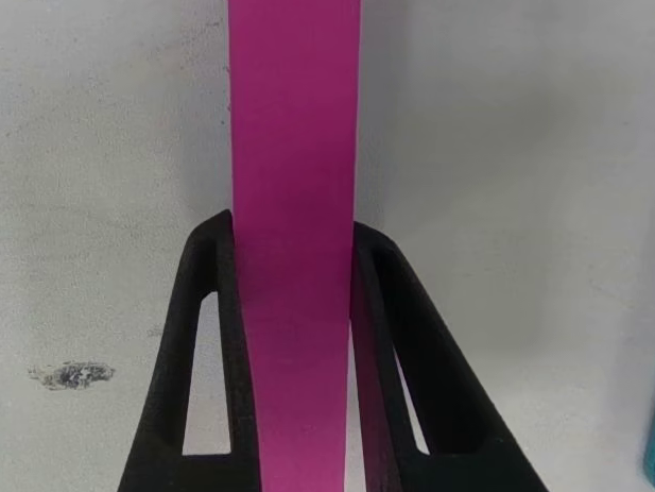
In this photo, of pixel <549, 455> and pixel <507, 106>, the more distant one is pixel <549, 455>.
In the depth comparison of pixel <63, 405> and pixel <466, 439>, the closer one is pixel <466, 439>.
From pixel <507, 106> to pixel <549, 455> it is 0.075 meters.
From the look of it, pixel <384, 62> is 0.124 meters from the camera.
Pixel <366, 82> lies at a distance from pixel <384, 62> of about 0.005 meters.
Pixel <366, 82> appears at a camera distance of 0.124 meters.
